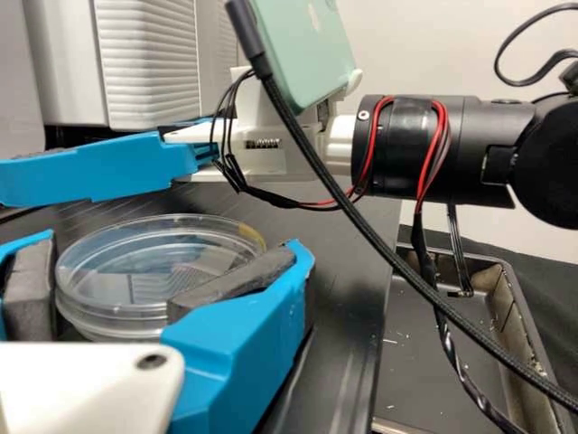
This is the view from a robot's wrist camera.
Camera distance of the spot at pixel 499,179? 18.6 centimeters
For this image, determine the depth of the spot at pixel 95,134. 40.3 centimeters
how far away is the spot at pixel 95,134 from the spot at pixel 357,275 31.3 centimeters
